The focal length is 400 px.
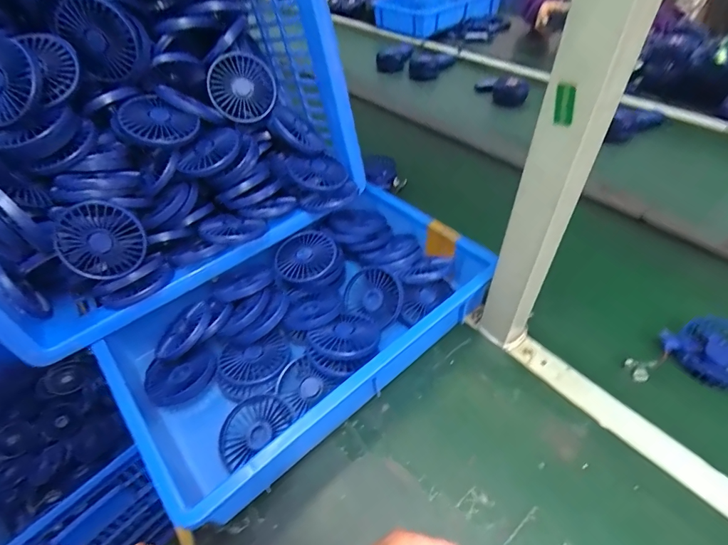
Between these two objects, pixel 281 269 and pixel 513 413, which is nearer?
pixel 513 413

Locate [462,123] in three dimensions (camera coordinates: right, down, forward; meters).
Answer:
(0.287, -0.435, 1.173)

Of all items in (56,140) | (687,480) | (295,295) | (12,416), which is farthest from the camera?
(12,416)

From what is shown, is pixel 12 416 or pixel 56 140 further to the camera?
pixel 12 416

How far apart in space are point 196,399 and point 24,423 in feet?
2.914

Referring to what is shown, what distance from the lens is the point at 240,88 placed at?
1.744 ft

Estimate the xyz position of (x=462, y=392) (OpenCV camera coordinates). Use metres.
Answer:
(0.114, 0.139, 0.465)

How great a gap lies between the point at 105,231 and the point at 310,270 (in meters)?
0.240

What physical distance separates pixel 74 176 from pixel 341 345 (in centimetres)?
35.3

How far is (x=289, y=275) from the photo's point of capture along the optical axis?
54.3 cm

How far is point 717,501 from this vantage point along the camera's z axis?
37.5cm

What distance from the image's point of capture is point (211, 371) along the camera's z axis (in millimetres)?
493

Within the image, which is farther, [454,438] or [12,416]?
[12,416]

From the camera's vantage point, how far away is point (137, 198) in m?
0.481

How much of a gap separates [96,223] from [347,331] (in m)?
0.306

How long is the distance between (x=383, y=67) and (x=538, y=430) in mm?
1125

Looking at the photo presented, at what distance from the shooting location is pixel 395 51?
120.0cm

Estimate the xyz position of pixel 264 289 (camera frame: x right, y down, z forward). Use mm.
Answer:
(-125, 22, 508)

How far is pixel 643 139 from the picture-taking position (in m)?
0.809

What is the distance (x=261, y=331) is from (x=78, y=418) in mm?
871

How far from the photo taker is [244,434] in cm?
44.1

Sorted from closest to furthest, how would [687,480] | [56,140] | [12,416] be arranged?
[687,480]
[56,140]
[12,416]

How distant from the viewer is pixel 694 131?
2.796ft
